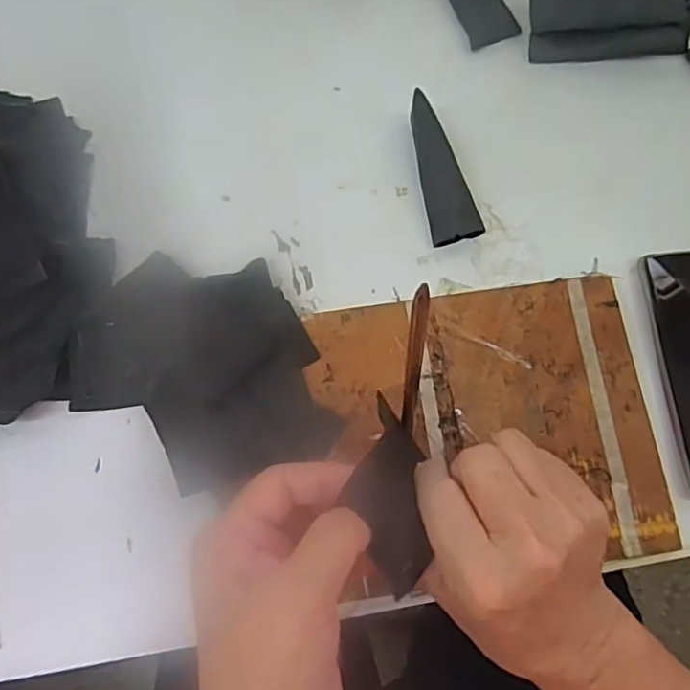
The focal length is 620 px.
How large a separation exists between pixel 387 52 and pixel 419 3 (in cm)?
5.1

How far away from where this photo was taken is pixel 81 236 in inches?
17.09

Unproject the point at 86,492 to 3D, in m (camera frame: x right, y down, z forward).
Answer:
(-0.162, 0.093, 0.400)

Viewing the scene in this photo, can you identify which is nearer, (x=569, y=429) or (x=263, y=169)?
(x=569, y=429)

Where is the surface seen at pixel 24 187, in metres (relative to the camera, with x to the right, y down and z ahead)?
(-0.217, -0.108, 0.433)

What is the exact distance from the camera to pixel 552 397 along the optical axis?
39.0 cm

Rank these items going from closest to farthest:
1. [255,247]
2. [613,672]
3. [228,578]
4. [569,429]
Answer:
[228,578] < [613,672] < [569,429] < [255,247]

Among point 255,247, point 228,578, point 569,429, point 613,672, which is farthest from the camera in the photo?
point 255,247

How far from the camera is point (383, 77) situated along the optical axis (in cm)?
47.3

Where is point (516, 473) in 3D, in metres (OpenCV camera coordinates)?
(0.069, 0.051, 0.245)

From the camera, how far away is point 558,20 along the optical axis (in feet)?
1.47

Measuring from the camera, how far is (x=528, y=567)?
0.741 feet

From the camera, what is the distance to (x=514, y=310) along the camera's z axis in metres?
0.41

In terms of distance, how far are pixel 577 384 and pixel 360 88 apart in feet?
0.90

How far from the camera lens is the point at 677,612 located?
1054 mm

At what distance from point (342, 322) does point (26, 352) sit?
0.665ft

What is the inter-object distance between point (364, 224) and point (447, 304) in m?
0.09

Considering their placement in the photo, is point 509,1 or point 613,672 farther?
point 509,1

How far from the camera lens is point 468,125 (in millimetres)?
460

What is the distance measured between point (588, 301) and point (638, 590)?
2.853 ft

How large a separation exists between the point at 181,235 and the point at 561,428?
286mm

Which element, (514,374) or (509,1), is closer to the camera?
(514,374)

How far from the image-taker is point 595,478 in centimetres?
37.5
